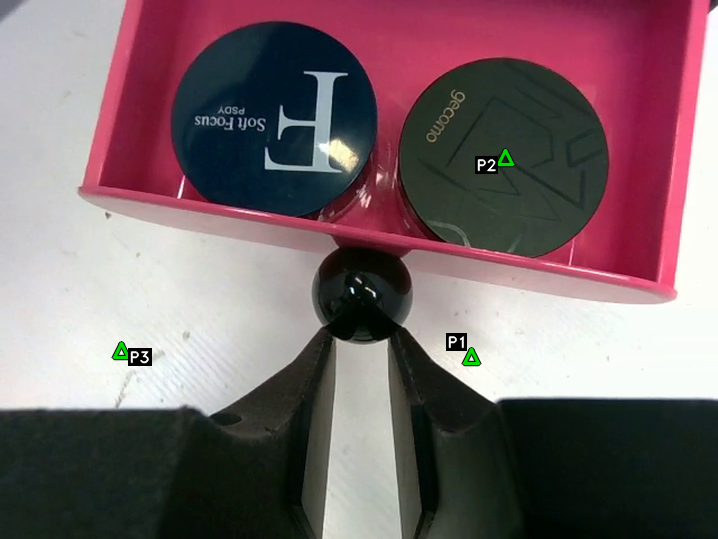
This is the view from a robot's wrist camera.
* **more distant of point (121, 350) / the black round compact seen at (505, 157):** Point (121, 350)
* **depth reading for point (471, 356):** 266 millimetres
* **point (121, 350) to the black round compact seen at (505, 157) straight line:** 247 millimetres
